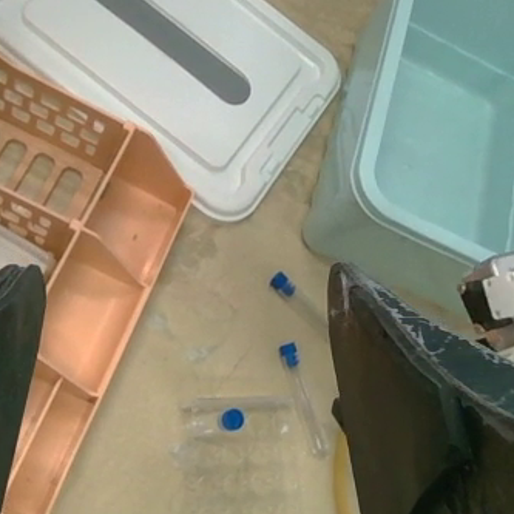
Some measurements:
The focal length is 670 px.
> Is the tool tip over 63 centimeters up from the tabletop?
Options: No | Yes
No
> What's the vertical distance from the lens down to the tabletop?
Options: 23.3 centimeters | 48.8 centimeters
48.8 centimeters
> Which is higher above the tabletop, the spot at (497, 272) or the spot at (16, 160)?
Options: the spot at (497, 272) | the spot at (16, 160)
the spot at (497, 272)
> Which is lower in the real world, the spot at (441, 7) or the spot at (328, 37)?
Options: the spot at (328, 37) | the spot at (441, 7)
the spot at (328, 37)
